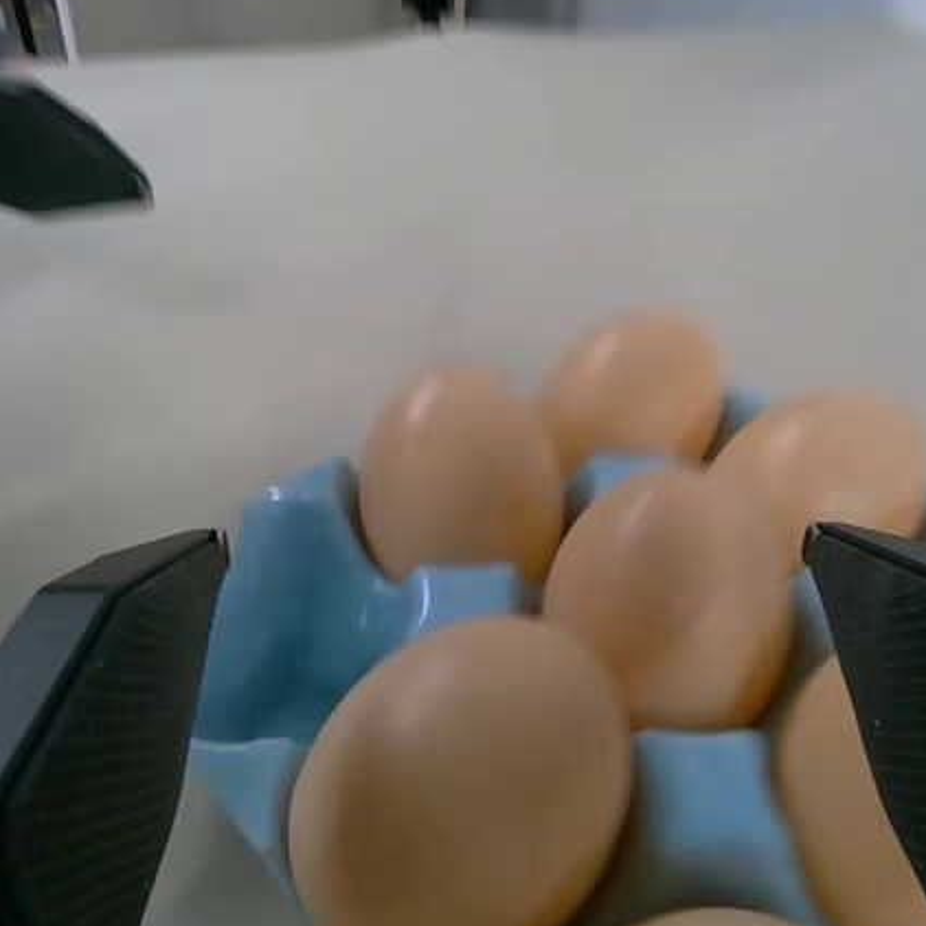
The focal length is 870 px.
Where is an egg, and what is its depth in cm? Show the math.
Position in the image: (466, 797)
Endpoints: (359, 683), (571, 916)
Apparent size = √((571 − 359)² + (916 − 683)²) = 315 px
Real size ≈ 4.3 cm
Distance from the camera = focal length × real size ÷ apparent size = 870 × 4.3 ÷ 315 = 11.9 cm
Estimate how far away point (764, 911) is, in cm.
11.5
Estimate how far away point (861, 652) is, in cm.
9.3
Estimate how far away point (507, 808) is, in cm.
11.0
